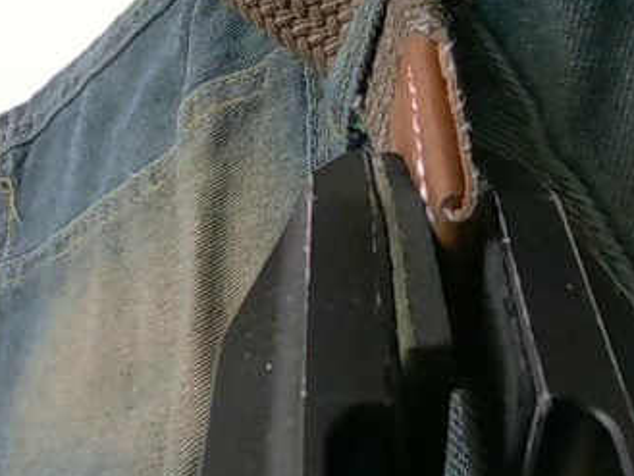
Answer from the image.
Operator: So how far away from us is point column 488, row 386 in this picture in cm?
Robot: 6.7
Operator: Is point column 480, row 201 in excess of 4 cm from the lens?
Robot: yes
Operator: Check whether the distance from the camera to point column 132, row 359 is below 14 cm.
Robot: no
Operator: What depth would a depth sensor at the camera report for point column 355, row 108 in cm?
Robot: 10.9
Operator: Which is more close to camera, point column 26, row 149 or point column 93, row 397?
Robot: point column 93, row 397
